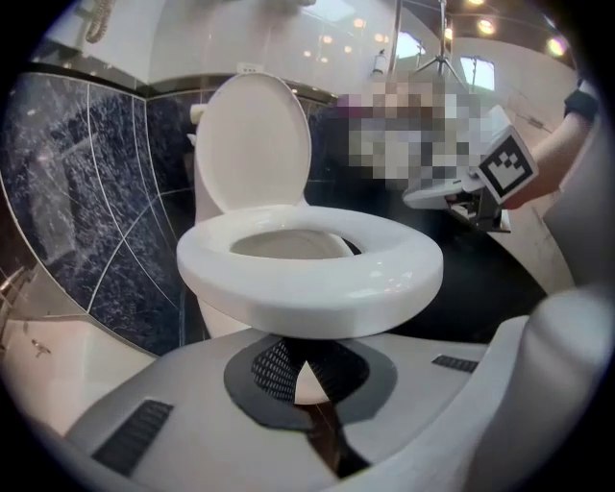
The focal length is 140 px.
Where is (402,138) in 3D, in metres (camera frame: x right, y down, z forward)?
(0.314, -0.340, 0.357)

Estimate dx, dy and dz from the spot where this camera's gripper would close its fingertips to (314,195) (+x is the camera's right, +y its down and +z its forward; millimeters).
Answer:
(51, -349, 751)

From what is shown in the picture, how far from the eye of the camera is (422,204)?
178 millimetres

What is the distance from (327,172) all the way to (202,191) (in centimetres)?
66.2

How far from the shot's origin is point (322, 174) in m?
0.79

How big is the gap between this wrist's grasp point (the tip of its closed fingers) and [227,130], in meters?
0.49

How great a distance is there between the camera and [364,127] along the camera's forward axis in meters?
0.46

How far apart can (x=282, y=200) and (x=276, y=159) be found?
0.442ft

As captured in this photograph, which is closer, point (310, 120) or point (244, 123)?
point (244, 123)

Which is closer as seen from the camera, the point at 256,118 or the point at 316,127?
the point at 256,118

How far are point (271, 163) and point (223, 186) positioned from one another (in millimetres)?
165

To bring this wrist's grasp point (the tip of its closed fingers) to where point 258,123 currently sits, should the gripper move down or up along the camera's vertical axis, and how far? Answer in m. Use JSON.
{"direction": "up", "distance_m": 0.414}

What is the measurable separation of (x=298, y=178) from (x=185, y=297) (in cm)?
77.8

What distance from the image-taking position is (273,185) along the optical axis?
45.3cm

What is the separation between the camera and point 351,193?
30.51 inches

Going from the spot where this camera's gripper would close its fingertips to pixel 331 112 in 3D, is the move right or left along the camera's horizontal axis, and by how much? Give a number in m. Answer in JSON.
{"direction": "right", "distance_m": 0.123}

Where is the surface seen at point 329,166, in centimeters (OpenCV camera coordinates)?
(13.9, -44.6, 77.5)

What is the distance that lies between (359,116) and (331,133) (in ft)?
0.66

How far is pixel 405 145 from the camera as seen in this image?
0.36 meters

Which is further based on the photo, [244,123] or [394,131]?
[394,131]

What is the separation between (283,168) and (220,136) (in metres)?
0.22

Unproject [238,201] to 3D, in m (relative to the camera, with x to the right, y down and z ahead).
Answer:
(-0.206, -0.133, 0.420)

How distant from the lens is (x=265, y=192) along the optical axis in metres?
0.45

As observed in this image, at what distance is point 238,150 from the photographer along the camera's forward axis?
36.0cm

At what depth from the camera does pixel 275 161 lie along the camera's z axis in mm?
423

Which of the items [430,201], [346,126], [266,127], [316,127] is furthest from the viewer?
[316,127]

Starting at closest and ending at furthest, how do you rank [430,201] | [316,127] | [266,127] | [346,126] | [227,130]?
1. [430,201]
2. [227,130]
3. [266,127]
4. [346,126]
5. [316,127]
